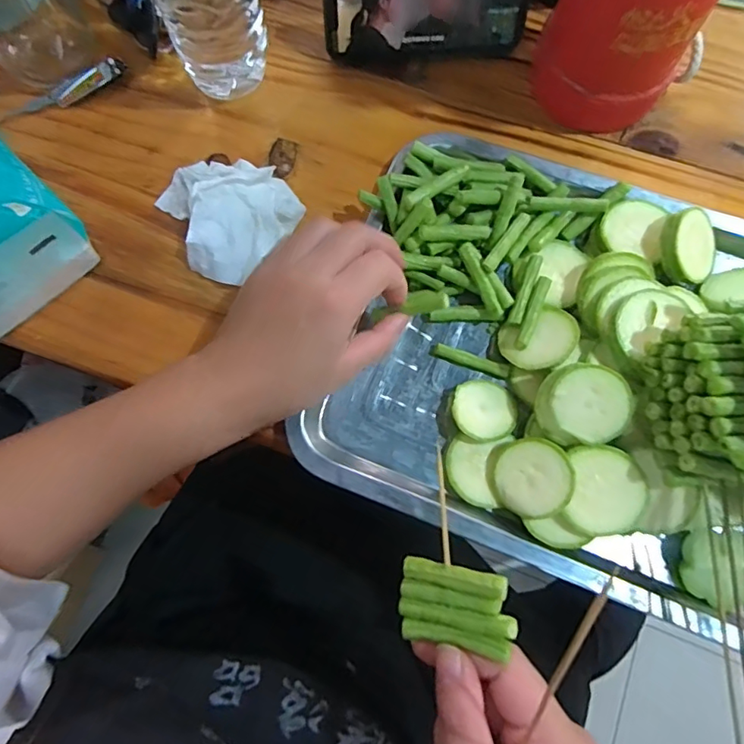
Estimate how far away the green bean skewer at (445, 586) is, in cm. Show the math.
Edges: (442, 462), (401, 632)
True span: about 7.7 cm
Span in pixels = sqrt((442 - 401)^2 + (632 - 462)^2) = 175 px
Focal length: about 530 px
Distance from the camera = focal length * true span / span in pixels = 530 * 7.7 / 175 = 23.3 cm
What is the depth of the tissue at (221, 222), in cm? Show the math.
Edges: (277, 176), (189, 267)
True span: about 8.9 cm
Span in pixels = sqrt((277 - 189)^2 + (267 - 176)^2) = 127 px
Distance from the camera = focal length * true span / span in pixels = 530 * 8.9 / 127 = 37.1 cm
